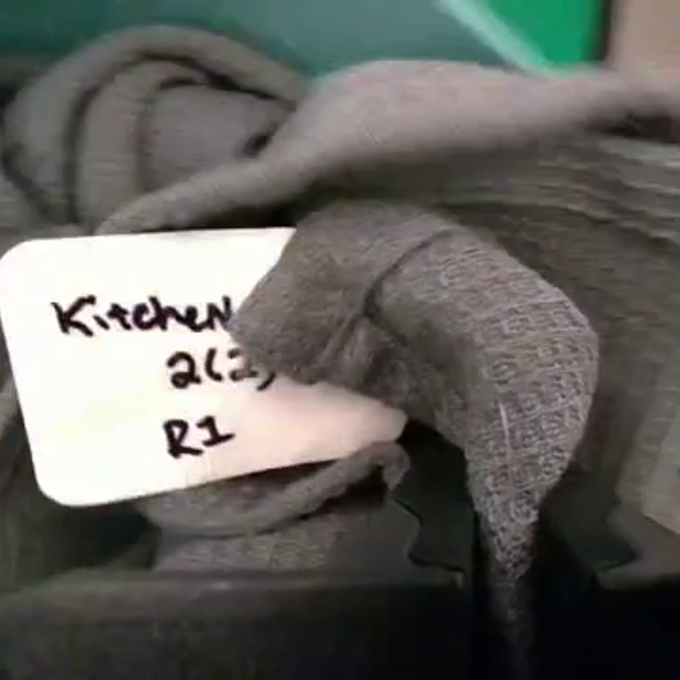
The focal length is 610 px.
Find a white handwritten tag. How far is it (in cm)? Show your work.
Pixel: (159, 416)
Edge pixels: (175, 232), (223, 479)
Size in the image = √((223 − 175)² + (479 − 232)²) = 252 px
Actual size ≈ 3.9 cm
Distance from the camera = focal length × actual size / size in the image = 610 × 3.9 / 252 = 9.4 cm
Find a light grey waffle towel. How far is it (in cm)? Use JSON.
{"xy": [527, 210], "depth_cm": 10.7}
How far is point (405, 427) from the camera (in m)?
0.10
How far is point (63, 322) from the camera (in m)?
0.09
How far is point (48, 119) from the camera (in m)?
0.12
